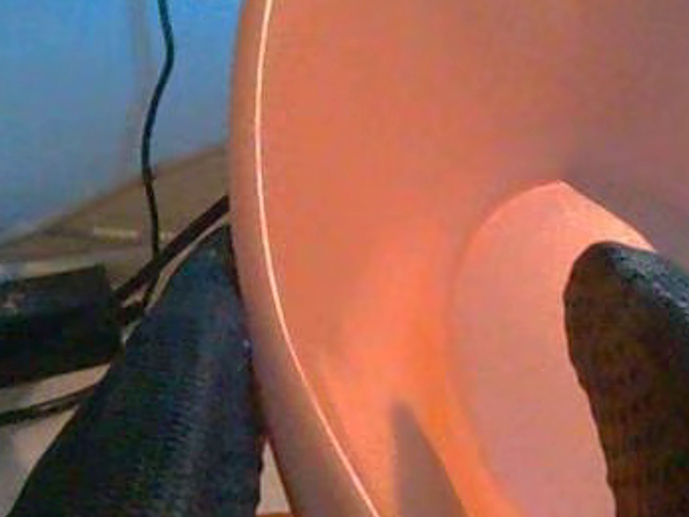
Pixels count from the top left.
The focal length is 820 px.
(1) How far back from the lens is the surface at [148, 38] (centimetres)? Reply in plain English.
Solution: The surface at [148, 38] appears at a camera distance of 40.5 cm.
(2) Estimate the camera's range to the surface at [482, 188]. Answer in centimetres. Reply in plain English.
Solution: Measured from the camera, the surface at [482, 188] is 15.9 cm away.
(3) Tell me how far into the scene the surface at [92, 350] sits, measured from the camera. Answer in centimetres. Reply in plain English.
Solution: In camera coordinates, the surface at [92, 350] has a depth of 39.0 cm.
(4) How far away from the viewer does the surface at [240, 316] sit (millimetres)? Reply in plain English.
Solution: The surface at [240, 316] has a depth from the camera of 82 mm.
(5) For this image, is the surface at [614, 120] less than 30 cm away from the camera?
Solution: Yes.
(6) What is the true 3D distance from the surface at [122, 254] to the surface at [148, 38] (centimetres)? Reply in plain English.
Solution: From the surface at [122, 254] to the surface at [148, 38] it is 11.4 cm.
